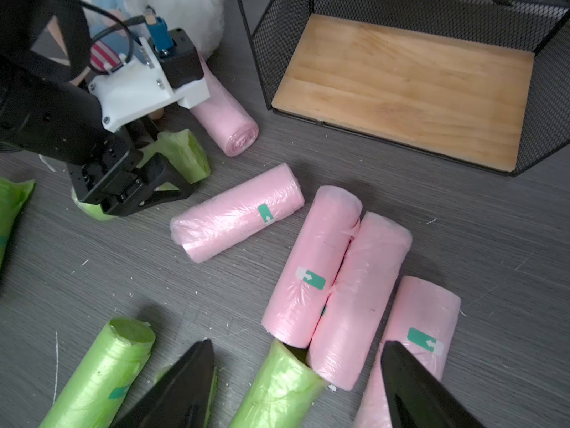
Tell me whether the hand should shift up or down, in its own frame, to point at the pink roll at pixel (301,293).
Down.
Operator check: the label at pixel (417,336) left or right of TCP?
Right.
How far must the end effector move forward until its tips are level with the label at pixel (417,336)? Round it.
7 centimeters.
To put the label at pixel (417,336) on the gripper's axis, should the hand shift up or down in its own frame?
Down.
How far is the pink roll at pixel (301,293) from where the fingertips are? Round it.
12 centimeters.
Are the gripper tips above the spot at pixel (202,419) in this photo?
Yes.
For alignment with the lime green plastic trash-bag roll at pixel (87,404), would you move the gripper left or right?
Left.
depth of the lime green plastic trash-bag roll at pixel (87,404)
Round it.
22 centimeters.
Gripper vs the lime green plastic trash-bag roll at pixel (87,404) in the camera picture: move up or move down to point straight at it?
Down.
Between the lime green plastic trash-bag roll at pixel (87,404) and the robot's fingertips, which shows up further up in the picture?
The robot's fingertips.
